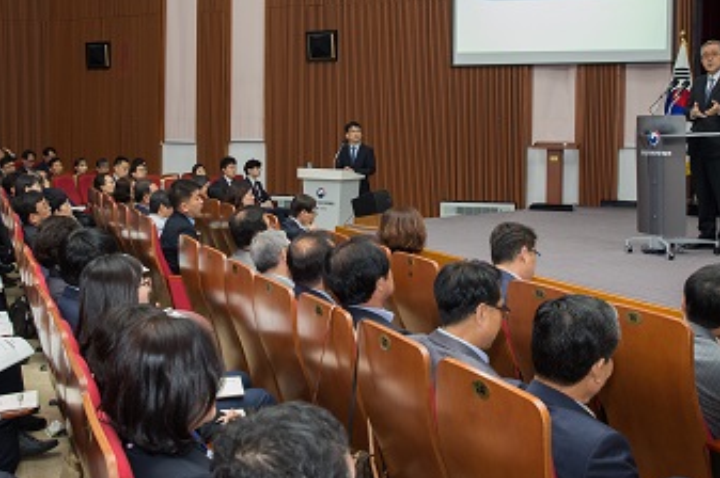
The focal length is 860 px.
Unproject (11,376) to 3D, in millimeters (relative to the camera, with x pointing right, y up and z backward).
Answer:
(-1509, -595, -3698)

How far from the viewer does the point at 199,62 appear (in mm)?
11996

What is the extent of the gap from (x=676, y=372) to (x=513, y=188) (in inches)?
331

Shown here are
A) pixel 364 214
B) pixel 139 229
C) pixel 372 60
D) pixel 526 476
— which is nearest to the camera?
pixel 526 476

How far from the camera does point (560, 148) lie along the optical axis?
10151mm

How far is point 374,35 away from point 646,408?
9.07 meters

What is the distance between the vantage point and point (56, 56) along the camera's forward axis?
43.8ft

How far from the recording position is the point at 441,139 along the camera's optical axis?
10.9 m

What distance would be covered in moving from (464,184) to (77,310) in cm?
800

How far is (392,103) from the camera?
36.3ft

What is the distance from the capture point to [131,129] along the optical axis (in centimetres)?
1271

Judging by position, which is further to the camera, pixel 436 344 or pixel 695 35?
pixel 695 35

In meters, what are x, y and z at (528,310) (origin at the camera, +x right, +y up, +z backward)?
(0.61, -0.26, -3.18)

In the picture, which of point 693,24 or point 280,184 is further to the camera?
point 280,184

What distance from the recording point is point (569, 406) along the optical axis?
2.01 m

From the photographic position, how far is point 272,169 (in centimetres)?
1171

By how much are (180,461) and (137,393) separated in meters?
0.16

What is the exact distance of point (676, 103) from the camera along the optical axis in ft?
22.1

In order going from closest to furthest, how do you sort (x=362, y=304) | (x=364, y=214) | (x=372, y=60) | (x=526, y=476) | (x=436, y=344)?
(x=526, y=476) < (x=436, y=344) < (x=362, y=304) < (x=364, y=214) < (x=372, y=60)

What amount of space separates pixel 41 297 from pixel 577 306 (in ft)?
6.32

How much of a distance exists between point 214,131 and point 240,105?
20.7 inches

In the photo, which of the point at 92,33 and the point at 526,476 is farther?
the point at 92,33

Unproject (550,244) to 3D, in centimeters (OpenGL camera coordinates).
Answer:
(143, -3, -655)
